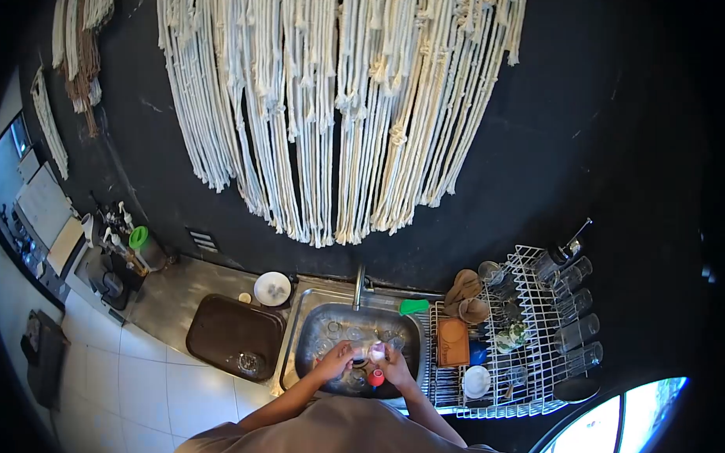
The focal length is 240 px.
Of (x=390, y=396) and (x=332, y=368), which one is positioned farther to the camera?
(x=390, y=396)

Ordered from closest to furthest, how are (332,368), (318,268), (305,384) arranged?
(305,384) → (332,368) → (318,268)

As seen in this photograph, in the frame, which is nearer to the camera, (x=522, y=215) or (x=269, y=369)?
(x=522, y=215)

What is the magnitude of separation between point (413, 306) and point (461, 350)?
0.267 meters

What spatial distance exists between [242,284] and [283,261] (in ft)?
0.767

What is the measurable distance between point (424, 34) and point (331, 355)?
695 millimetres

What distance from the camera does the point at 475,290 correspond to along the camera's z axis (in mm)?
753

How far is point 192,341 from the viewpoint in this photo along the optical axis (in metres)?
0.654

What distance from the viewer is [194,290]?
859 millimetres

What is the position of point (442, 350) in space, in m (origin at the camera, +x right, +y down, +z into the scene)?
(0.300, 0.459, 0.772)

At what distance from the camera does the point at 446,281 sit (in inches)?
33.03

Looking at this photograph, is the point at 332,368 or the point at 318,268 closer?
the point at 332,368

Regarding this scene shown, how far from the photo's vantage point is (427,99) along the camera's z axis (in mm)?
317

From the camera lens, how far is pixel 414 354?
0.861 meters

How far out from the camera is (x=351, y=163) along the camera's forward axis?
443 mm

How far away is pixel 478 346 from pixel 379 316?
447 mm

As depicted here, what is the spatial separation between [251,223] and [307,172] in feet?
1.328

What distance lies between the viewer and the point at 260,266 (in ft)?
2.960

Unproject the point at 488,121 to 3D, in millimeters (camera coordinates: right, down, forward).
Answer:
(262, -214, 412)

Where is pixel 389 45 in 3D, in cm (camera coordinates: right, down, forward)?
(4.1, -24.6, 25.8)

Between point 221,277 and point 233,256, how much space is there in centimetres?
16.3

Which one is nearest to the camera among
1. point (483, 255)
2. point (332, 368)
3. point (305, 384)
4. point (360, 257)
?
point (305, 384)

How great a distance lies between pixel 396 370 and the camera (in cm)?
50.8
